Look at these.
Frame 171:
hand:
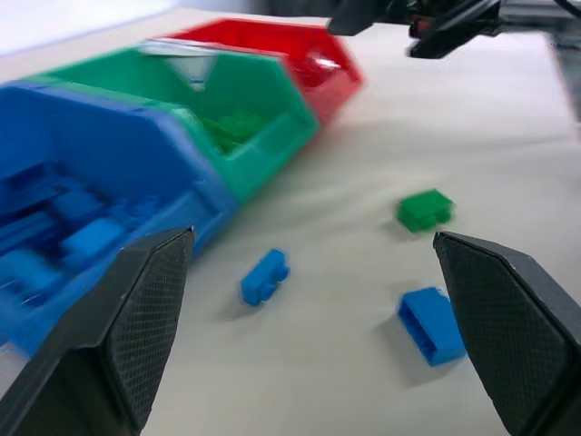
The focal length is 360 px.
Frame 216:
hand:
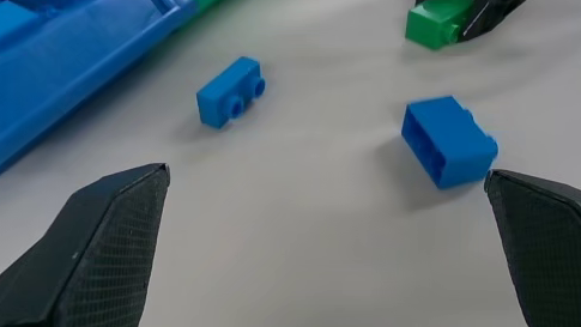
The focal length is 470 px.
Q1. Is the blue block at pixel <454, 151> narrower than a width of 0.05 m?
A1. Yes.

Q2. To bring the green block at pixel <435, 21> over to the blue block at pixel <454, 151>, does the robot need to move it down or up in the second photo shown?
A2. Down.

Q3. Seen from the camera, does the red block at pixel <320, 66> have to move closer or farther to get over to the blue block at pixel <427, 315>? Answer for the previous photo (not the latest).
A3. Closer.

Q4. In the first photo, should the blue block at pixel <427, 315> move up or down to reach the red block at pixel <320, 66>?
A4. Up.

